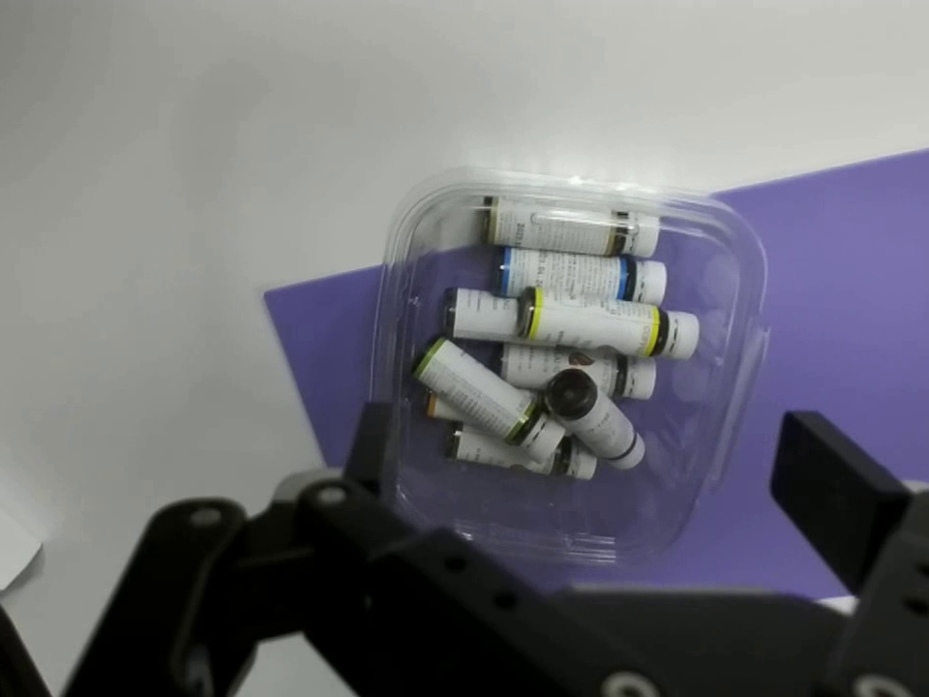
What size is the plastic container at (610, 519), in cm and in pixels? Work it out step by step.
Physical size ≈ 19.7 cm
Edge pixels: (374, 349), (750, 390)
Size in the image = √((750 - 374)² + (390 - 349)²) = 378 px
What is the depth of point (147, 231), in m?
0.351
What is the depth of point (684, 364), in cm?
36.3
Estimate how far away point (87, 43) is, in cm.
31.4
